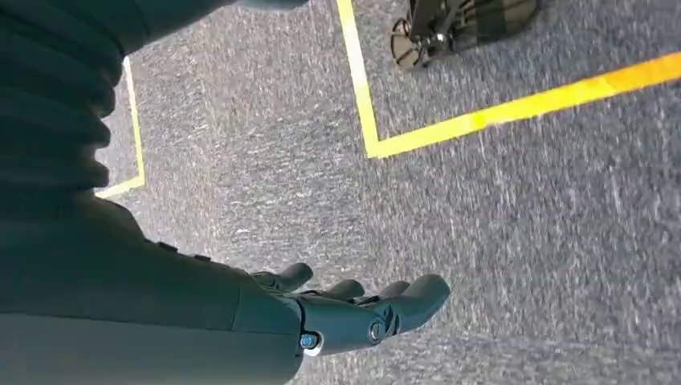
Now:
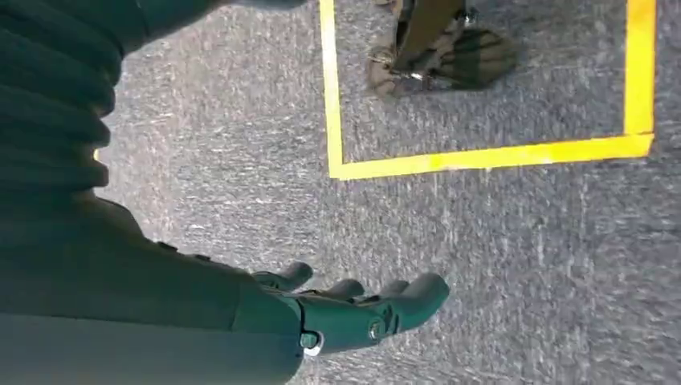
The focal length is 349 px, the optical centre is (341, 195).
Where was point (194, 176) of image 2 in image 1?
[234, 181]
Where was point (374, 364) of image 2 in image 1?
[441, 348]
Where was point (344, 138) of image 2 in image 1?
[377, 114]
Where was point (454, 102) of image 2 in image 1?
[490, 52]
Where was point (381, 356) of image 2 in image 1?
[448, 338]
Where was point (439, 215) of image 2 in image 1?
[491, 176]
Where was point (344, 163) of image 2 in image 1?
[380, 140]
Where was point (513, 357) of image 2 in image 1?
[601, 321]
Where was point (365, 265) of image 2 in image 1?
[417, 242]
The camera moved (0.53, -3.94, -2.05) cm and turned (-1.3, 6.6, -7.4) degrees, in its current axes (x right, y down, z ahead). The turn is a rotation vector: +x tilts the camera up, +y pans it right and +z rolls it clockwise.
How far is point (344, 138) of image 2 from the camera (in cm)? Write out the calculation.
Match in image 1: (377, 114)
Lens distortion: small
With the camera's turn undone = (377, 114) rotated by (1.3, -6.6, 7.4) degrees = (347, 109)
Disparity in y = 109 - 138 = -29 px
Pixels from centre = 109 - 195 = -86 px
Depth = (focal length * move down - pixels from centre * move ahead) / disparity = (349 * (-3.94) - (-86) * (-2.05)) / (-29) = (-1375.06 - 176.3) / (-29) = -1551.36 / (-29) = 53.5 cm
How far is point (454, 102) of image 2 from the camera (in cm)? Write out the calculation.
Match in image 1: (490, 52)
Lens distortion: small
With the camera's turn undone = (490, 52) rotated by (1.3, -6.6, 7.4) degrees = (462, 66)
Disparity in y = 66 - 102 = -36 px
Pixels from centre = 66 - 195 = -129 px
Depth = (focal length * move down - pixels from centre * move ahead) / disparity = (349 * (-3.94) - (-129) * (-2.05)) / (-36) = (-1375.06 - 264.45) / (-36) = -1639.51 / (-36) = 45.5 cm
